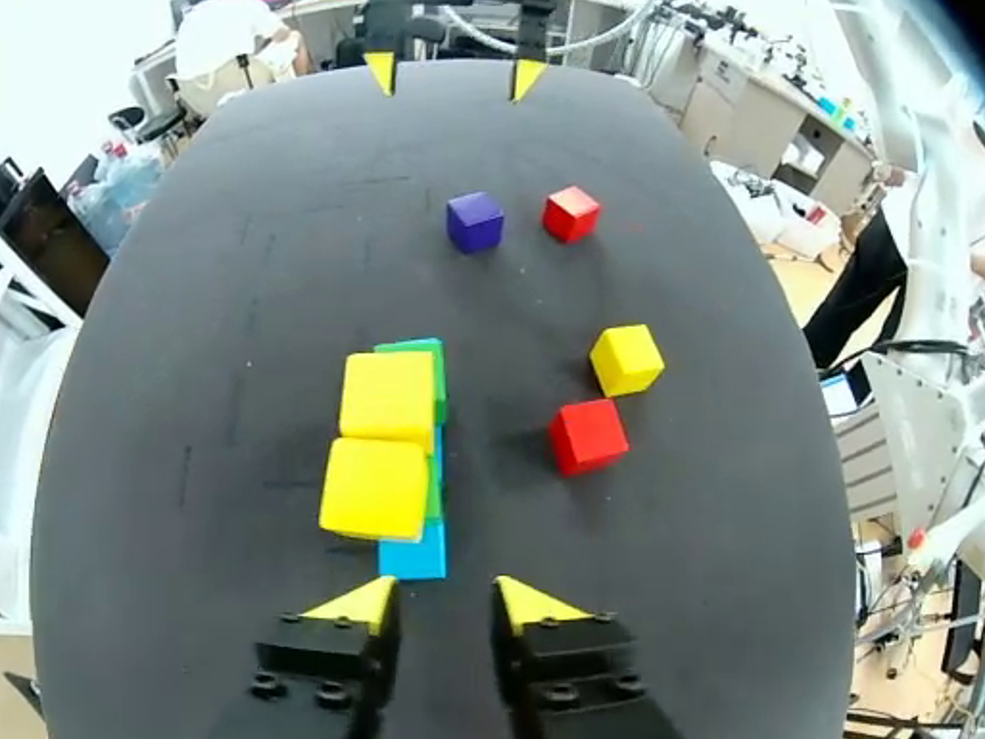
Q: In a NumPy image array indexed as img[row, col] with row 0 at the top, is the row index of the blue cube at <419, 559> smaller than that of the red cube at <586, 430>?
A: no
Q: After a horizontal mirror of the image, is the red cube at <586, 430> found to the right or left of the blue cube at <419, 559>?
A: left
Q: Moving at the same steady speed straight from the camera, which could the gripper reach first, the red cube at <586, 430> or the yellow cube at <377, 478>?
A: the yellow cube
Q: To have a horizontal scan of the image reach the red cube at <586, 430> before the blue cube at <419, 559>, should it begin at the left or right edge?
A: right
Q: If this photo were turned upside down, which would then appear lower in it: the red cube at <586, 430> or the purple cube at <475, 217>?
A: the purple cube
